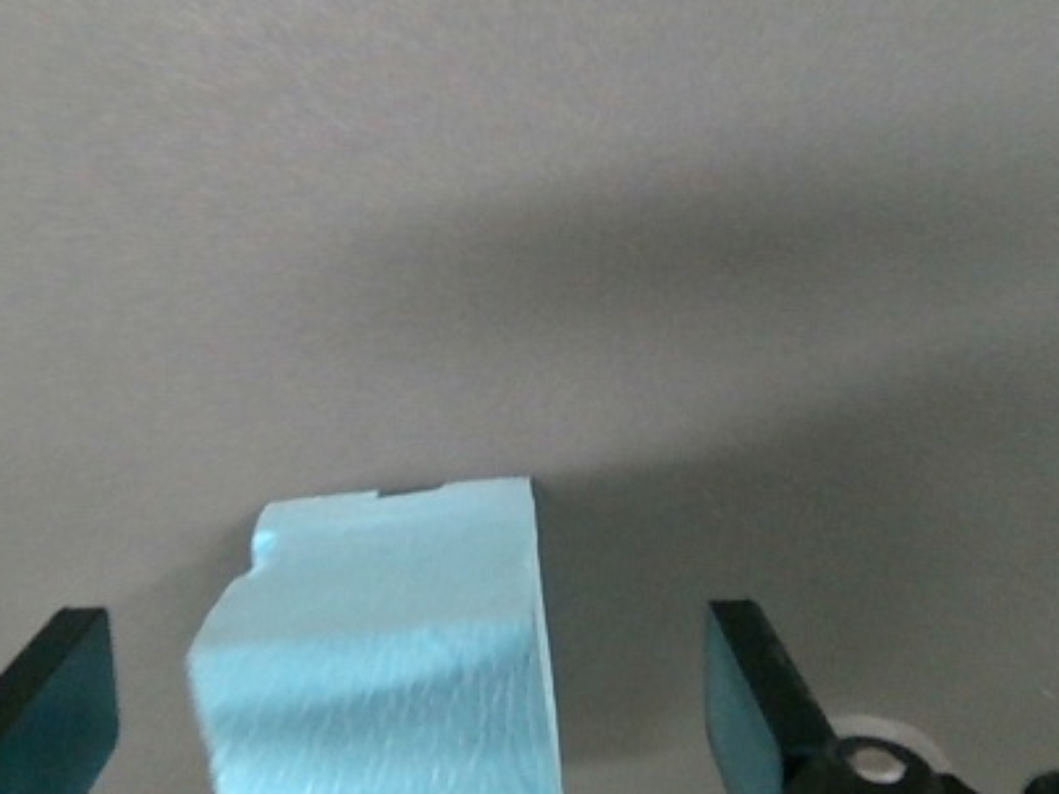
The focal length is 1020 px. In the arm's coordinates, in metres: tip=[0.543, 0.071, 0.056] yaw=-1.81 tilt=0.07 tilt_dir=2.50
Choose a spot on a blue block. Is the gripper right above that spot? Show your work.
Blue block: at (391, 695)
Spot straight below the gripper: (413, 670)
Error right in the image ≈ -0.003 m
Error up in the image ≈ -0.001 m
Image right, in the arm's axes = (cos(yaw), sin(yaw)) = (cos(-1.81), sin(-1.81)) = (-0.237, -0.972)
Image up, in the arm's axes = (-sin(yaw), cos(yaw)) = (0.972, -0.237)
Move = error right × image right + error up × image up = -0.003 × (-0.237, -0.972) + (-0.001) × (0.972, -0.237) = (0.000, 0.003) m
Goal = tip + move = (0.543, 0.071) + (0.000, 0.003) = (0.543, 0.074) m
Distance to move = √(0.000² + 0.003²) = 0.003 m
Lined up (within 0.02 m)? 0.003 < 0.02, so yes
